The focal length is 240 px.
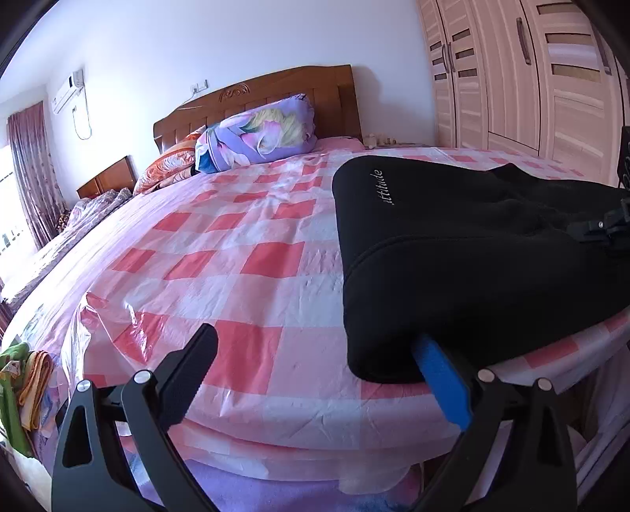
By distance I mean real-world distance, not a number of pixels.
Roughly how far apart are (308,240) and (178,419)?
0.712ft

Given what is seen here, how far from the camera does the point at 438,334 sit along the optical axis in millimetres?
95

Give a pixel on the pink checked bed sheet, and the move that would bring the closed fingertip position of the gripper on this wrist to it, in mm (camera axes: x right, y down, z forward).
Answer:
(244,252), offset (-77, -44, 135)

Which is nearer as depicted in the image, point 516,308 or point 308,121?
point 516,308

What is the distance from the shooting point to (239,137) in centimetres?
112.9

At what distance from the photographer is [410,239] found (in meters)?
0.121

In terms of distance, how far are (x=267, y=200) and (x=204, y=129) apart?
1.653 metres

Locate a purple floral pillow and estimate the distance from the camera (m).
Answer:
[259, 133], 1.113 m

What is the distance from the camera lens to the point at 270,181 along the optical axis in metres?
0.499

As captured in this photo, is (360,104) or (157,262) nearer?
(157,262)

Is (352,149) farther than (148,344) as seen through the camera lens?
Yes

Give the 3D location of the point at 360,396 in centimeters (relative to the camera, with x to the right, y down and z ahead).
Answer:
(2.7, 7.8, 12.3)

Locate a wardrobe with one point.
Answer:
(523, 75)

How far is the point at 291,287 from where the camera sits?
0.207 m

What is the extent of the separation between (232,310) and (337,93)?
5.646 ft

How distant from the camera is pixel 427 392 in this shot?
114 millimetres

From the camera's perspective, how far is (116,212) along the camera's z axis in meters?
1.149

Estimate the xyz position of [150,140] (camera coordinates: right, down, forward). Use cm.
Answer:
(-160.7, -118.4, 177.8)

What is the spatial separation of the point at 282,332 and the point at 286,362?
26mm

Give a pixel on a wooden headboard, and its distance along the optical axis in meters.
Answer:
(275,94), 1.451 meters

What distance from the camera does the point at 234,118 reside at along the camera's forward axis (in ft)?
3.792
